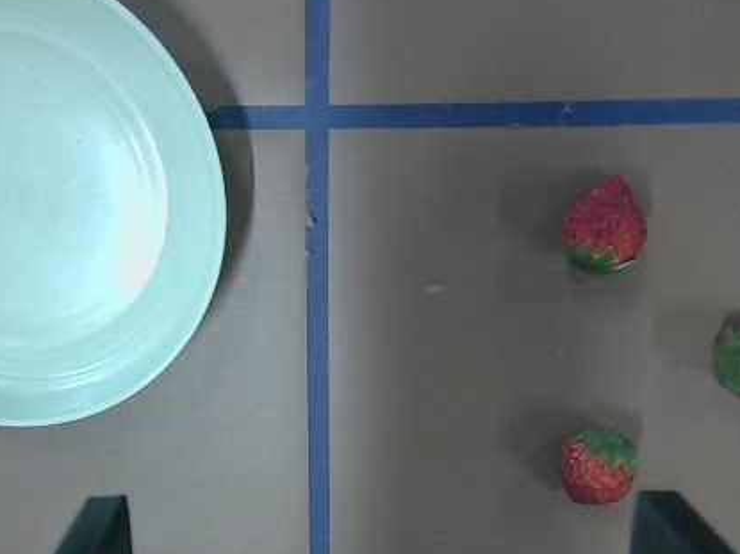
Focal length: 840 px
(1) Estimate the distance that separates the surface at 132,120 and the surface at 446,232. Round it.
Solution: 5 inches
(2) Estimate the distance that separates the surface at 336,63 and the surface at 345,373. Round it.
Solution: 5 inches
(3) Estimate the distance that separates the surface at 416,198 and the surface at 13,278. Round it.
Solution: 7 inches
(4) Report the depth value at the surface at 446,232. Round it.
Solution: 14 inches
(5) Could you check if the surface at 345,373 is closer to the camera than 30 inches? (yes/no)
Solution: yes
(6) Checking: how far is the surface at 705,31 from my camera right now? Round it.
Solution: 13 inches
